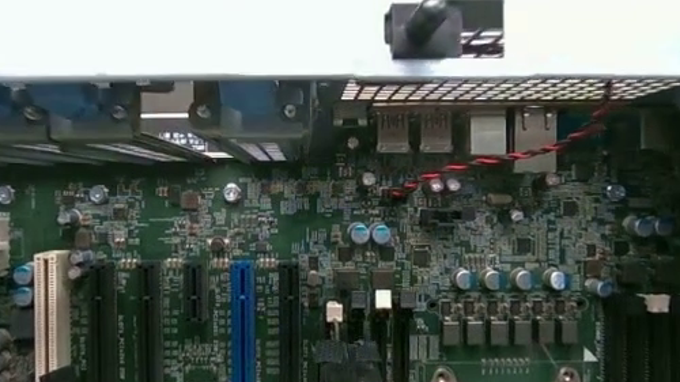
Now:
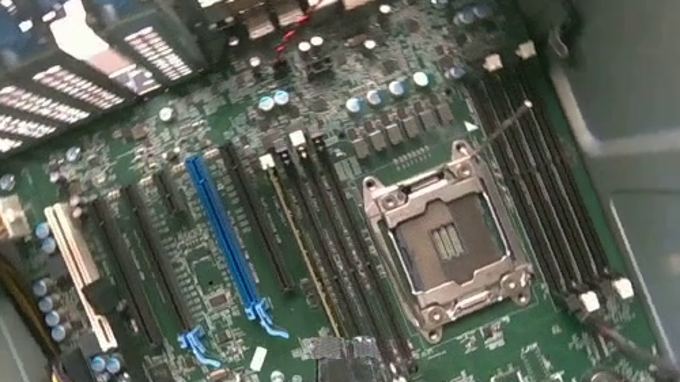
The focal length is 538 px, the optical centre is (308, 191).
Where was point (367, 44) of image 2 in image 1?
[514, 214]
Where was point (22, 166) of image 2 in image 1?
[31, 182]
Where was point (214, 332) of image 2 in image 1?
out of view
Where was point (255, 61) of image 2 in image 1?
[368, 179]
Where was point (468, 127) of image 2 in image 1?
[586, 355]
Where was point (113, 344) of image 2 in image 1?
out of view
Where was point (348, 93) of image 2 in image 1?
[462, 257]
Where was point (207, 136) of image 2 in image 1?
[270, 240]
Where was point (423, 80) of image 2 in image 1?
[560, 284]
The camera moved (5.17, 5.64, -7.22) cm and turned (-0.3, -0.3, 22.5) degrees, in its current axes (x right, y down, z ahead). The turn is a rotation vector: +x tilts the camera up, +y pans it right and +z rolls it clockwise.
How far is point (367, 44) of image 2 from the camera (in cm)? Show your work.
Same point in image 1: (514, 214)
Lens distortion: small
Corrected for the turn = (514, 214) rotated by (0.3, 0.3, -22.5) degrees = (510, 130)
Shift in x = 510 - 367 = 143 px
Pixels from centre = 510 - 308 = 202 px
Depth = (focal length * move right - pixels from centre * move ahead) / shift = (538 * 5.17 - 202 * (-7.22)) / 143 = (2781.46 - (-1458.44)) / 143 = 4239.9 / 143 = 29.6 cm
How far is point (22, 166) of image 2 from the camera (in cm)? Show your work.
Same point in image 1: (31, 182)
Lens distortion: small
Corrected for the turn = (31, 182) rotated by (0.3, 0.3, -22.5) degrees = (52, 285)
Shift in y = 285 - 166 = 119 px
Pixels from centre = 285 - 191 = 94 px
Depth = (focal length * move down - pixels from centre * move ahead) / shift = (538 * 5.64 - 94 * (-7.22)) / 119 = (3034.32 - (-678.68)) / 119 = 3713 / 119 = 31.2 cm
